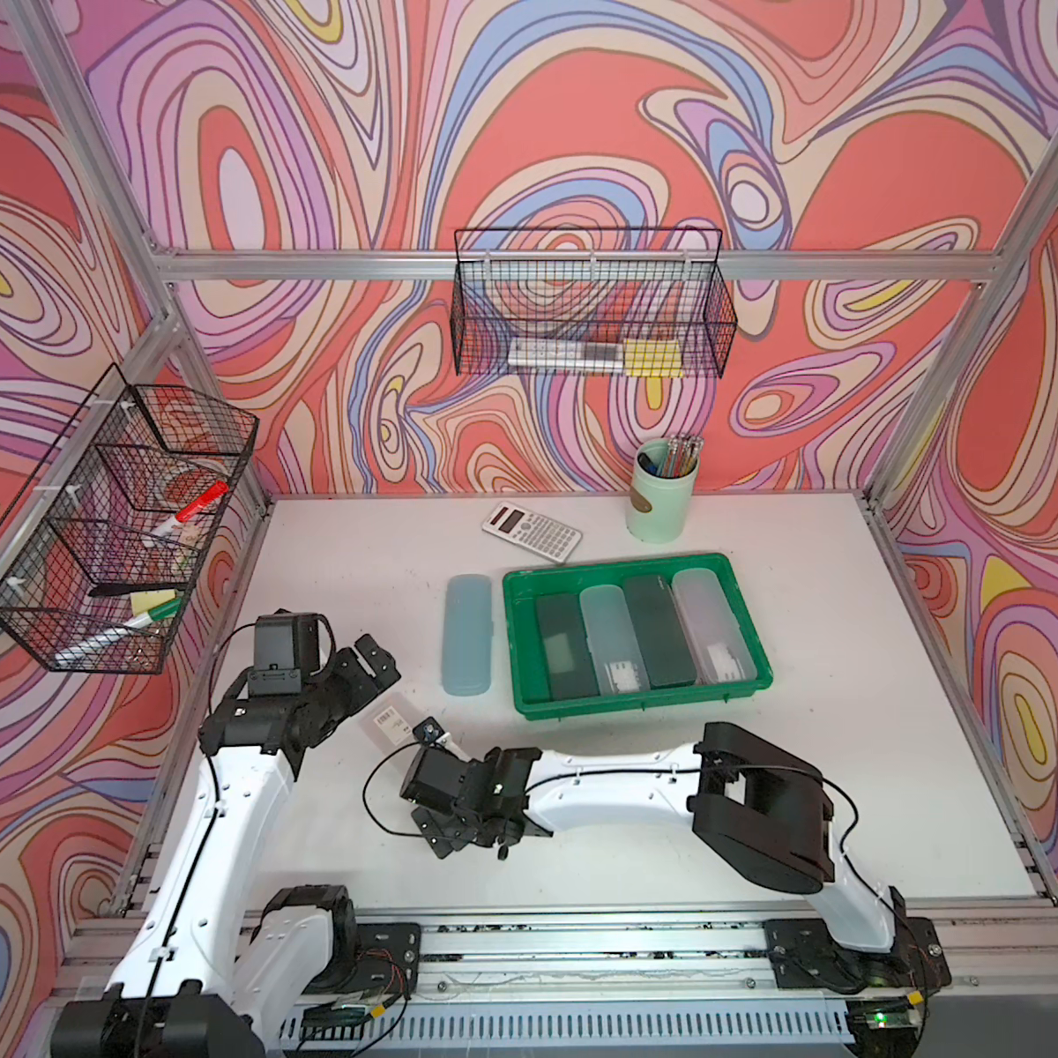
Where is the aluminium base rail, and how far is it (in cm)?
(553, 990), 73.4 cm
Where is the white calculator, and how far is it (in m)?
(550, 539), 1.150 m
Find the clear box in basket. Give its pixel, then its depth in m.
(532, 354), 0.832 m
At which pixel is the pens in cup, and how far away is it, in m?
(681, 452), 1.062 m
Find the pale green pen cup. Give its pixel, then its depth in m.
(659, 509), 1.099 m
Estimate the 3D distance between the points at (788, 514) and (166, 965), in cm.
112.1
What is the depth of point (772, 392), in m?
1.109
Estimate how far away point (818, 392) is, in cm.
111.2
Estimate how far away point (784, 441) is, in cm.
117.9
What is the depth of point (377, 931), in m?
0.762
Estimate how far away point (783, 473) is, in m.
1.248
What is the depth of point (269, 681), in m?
0.605
